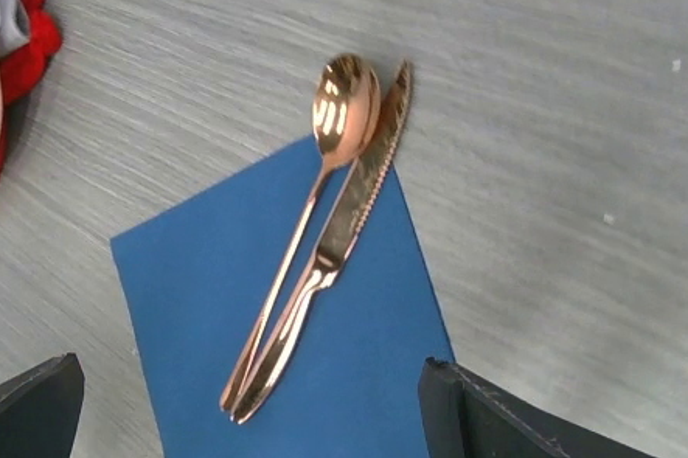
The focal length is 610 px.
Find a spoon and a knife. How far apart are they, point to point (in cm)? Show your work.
Spoon: at (347, 95), depth ≈ 29.0 cm
Knife: at (350, 211), depth ≈ 31.6 cm
Offset across the image ≈ 5.2 cm
Depth offset = 31.6 - 29.0 = 2.6 cm
Total distance = √(offset across the image² + depth offset²) = √(5.2² + 2.6²) = 5.8 cm
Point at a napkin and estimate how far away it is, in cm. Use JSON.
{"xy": [333, 441], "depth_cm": 33.1}
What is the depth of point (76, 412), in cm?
15.0
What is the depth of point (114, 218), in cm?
41.6
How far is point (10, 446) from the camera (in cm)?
10.9
